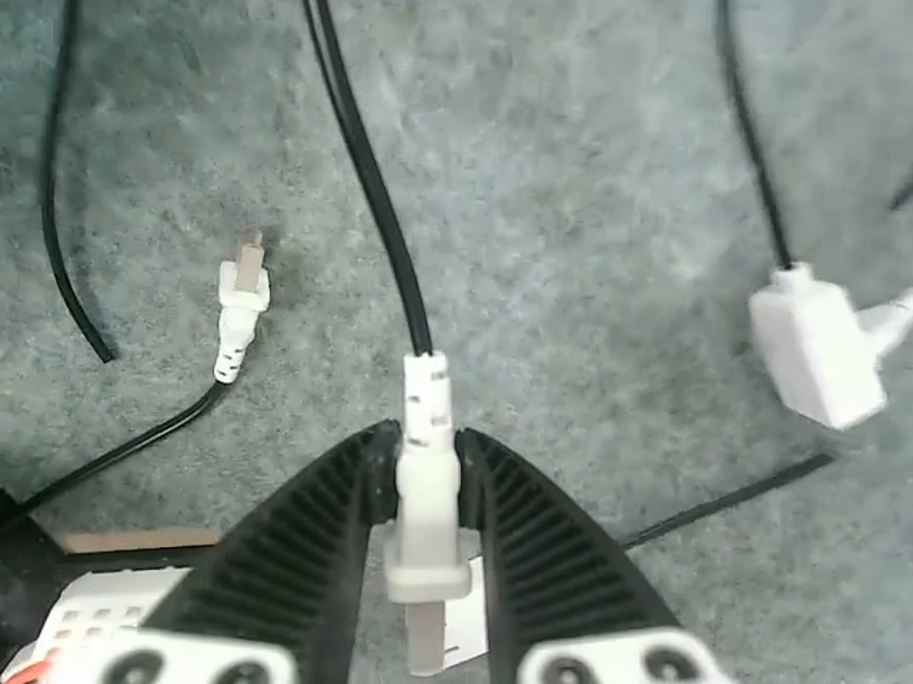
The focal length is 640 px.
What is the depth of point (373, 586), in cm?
25.5
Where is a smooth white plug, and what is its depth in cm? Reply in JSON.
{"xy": [243, 278], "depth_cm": 19.5}
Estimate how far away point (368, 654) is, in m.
0.264
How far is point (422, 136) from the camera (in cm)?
20.4
